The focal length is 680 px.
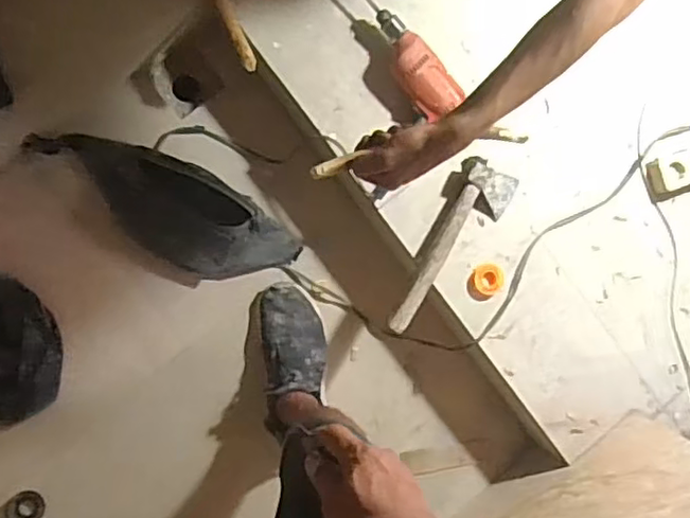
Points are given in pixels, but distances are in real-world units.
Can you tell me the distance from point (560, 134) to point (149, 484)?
93.5cm

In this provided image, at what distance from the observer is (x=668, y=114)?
1.17 metres

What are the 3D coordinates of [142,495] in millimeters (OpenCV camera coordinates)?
(-352, 411, 1197)

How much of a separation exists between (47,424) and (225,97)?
0.65 metres

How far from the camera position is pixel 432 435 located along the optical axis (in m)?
1.27

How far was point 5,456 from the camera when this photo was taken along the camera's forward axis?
1.18 m

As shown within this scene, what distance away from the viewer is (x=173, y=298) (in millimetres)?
1206

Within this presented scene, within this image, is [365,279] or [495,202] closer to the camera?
[495,202]

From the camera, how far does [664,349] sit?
120.8 centimetres

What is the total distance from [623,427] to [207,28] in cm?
101.8

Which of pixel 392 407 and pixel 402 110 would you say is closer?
pixel 402 110

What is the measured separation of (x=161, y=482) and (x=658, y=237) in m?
0.97

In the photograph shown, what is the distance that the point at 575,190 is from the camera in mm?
1172

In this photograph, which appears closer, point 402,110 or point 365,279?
point 402,110

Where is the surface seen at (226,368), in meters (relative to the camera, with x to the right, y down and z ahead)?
(-0.210, 0.193, 1.213)

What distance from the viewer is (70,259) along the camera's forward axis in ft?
3.92

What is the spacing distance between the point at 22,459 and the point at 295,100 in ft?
2.53

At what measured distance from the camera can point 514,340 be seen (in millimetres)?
1169

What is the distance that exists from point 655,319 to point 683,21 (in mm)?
525

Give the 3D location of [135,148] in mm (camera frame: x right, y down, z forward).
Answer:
(-360, -190, 1165)

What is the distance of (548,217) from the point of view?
3.830 feet
